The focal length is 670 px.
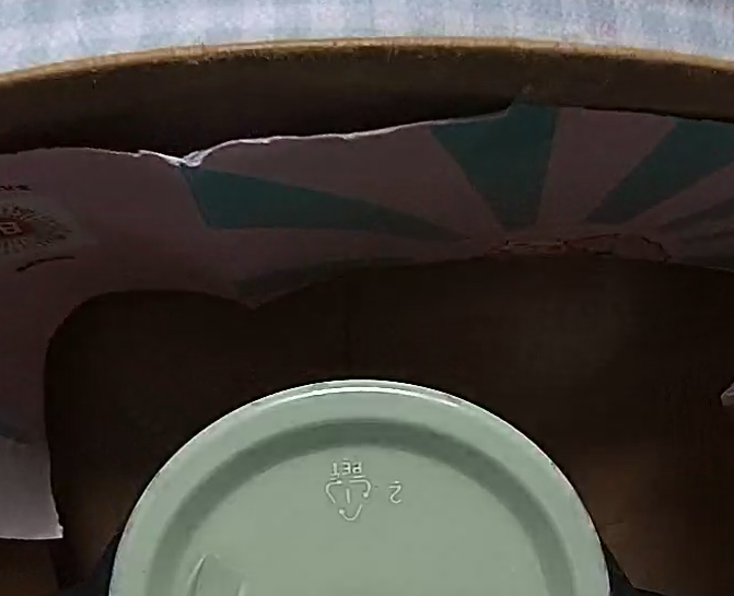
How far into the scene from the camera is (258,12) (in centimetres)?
17.1

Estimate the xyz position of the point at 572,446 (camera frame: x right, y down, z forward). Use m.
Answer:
(0.053, 0.038, 0.165)

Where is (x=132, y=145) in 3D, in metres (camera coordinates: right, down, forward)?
(-0.028, -0.019, 0.078)

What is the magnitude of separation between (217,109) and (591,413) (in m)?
0.129

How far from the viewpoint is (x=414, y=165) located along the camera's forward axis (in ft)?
0.305

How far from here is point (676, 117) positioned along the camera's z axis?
8.3cm

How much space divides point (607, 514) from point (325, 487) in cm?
11.2

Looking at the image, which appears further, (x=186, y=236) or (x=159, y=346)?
(x=159, y=346)

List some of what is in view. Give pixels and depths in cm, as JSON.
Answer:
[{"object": "open cardboard box", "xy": [253, 65], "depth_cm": 7.1}]

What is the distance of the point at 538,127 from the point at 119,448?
0.395 feet

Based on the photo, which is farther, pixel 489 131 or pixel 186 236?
pixel 186 236

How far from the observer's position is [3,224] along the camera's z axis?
99 mm

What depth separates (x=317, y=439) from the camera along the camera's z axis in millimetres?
83

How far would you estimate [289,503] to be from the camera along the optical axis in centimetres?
8.2

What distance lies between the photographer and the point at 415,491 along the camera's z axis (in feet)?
0.274

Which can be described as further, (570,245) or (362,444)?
(570,245)

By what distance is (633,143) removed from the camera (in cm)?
9.1

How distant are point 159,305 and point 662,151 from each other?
114mm
